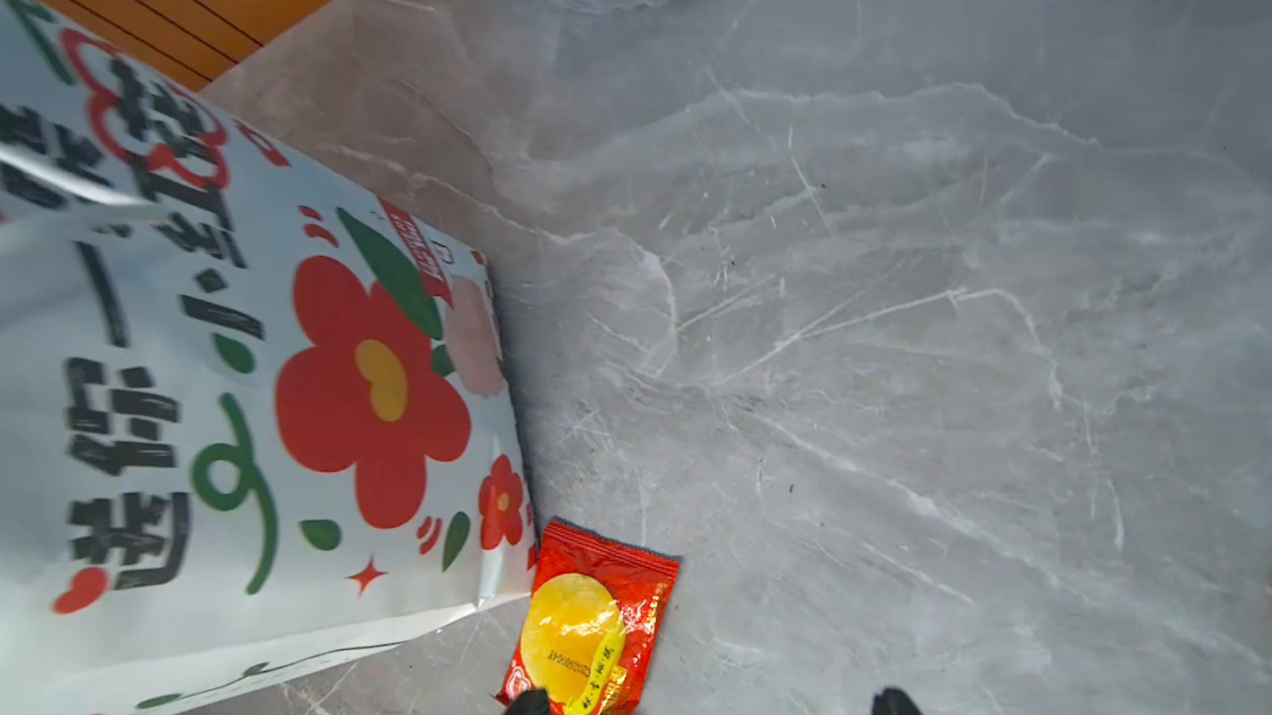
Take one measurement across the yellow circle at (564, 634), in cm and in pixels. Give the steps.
Physical size ≈ 4.2 cm
Opposite edges: (529, 612), (594, 653)
Size in the image = √((594 - 529)² + (653 - 612)²) = 77 px
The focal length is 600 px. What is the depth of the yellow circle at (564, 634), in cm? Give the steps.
Depth = focal length · physical size / size in the image = 600 · 4.2 / 77 = 32.7 cm
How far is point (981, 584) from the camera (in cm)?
27.6
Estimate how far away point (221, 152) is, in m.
0.210
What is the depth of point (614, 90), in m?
0.397
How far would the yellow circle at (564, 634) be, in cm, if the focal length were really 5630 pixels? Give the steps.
Depth = focal length · physical size / size in the image = 5630 · 4.2 / 77 = 307.1 cm
